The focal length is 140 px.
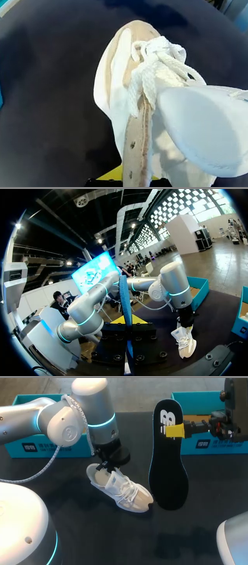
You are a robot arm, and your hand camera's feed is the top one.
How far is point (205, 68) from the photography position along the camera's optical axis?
8.90 inches

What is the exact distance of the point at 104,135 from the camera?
20.6 cm

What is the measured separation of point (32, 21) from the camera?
33.3cm

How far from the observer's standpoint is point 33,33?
308 mm

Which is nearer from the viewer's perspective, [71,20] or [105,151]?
[105,151]

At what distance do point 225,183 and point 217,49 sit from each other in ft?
0.922

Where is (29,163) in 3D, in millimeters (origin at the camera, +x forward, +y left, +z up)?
(200, 199, -134)

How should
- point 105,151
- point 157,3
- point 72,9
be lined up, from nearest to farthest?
point 105,151
point 157,3
point 72,9

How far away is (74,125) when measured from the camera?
0.706 ft

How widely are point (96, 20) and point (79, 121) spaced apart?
0.769 feet

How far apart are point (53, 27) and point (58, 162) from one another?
1.081 feet

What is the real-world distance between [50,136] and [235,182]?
0.376m

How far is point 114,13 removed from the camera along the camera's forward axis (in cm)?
28.7

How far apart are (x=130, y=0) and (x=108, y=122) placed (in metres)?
0.316

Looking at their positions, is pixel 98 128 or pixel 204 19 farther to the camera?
pixel 204 19

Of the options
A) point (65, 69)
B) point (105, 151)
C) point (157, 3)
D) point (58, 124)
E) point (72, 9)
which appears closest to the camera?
point (105, 151)

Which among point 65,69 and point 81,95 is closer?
point 81,95

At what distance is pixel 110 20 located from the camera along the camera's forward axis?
28.1cm

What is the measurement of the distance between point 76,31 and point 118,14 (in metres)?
0.104

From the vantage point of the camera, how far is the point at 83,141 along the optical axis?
206 mm

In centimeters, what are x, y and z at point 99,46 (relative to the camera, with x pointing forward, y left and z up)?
(25.9, 4.9, 9.5)

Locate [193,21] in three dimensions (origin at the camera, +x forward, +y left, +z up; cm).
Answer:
(26.6, -16.4, 18.1)

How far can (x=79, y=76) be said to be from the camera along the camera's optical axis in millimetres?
242
